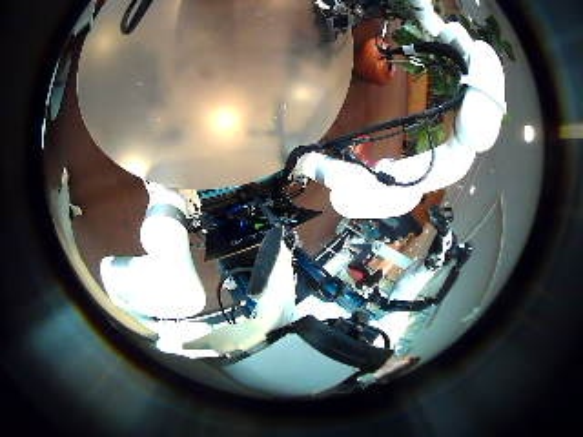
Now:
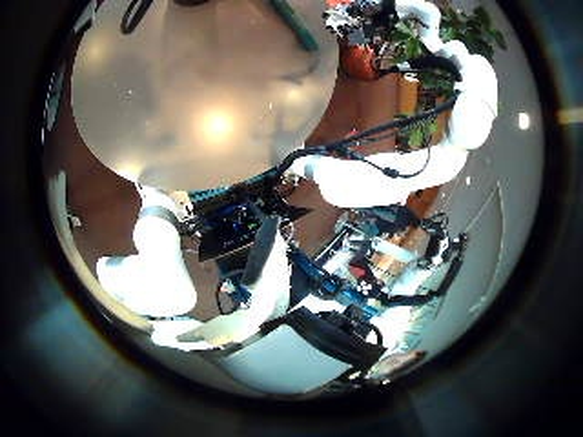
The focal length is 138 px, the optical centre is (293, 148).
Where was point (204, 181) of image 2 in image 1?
[215, 181]
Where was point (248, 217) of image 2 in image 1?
[256, 217]
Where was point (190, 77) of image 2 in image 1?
[201, 71]
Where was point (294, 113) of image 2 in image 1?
[306, 112]
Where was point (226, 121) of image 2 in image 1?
[236, 116]
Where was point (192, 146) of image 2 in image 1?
[201, 143]
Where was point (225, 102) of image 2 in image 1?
[236, 99]
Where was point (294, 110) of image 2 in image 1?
[306, 108]
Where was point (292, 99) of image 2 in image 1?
[305, 97]
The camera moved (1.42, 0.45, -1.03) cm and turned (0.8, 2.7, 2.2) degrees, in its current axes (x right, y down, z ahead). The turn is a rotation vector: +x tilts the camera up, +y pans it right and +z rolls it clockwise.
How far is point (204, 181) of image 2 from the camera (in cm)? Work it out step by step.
In image 1: (215, 181)
Lens distortion: too large to triangulate
Estimated depth ≈ 28.8 cm
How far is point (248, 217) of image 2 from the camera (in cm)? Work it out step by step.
In image 1: (256, 217)
Lens distortion: too large to triangulate
Estimated depth ≈ 39.2 cm
